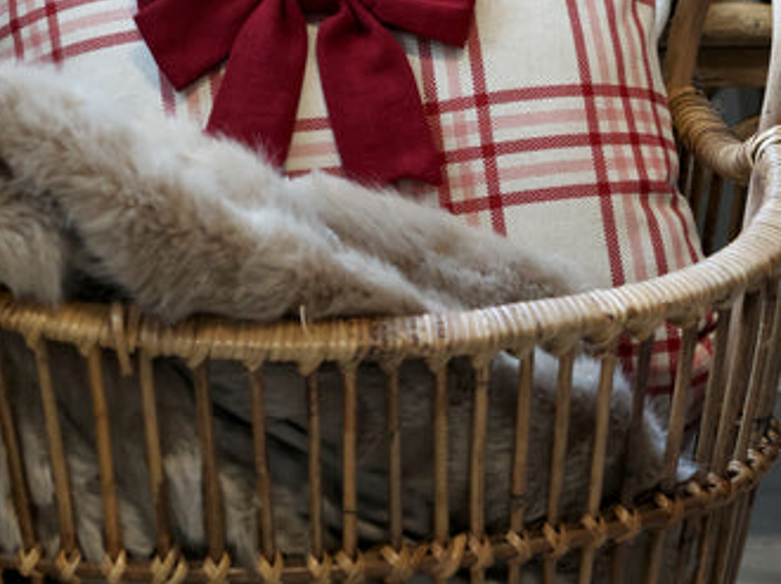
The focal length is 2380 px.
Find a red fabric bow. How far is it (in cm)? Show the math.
Pixel: (353, 31)
Opposite edges: (138, 13), (462, 41)
Span in pixels = √((462 − 138)² + (41 − 13)²) = 325 px
Actual span ≈ 20.5 cm
Distance from the camera = focal length × actual span / span in pixels = 2380 × 20.5 / 325 = 150.1 cm
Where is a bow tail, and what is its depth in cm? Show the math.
Pixel: (375, 100)
Opposite edges: (339, 10), (403, 176)
Span in pixels = √((403 − 339)² + (176 − 10)²) = 178 px
Actual span ≈ 11.1 cm
Distance from the camera = focal length × actual span / span in pixels = 2380 × 11.1 / 178 = 148.4 cm
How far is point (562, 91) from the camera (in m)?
1.524
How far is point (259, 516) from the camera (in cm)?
126.2
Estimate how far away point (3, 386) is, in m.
1.261
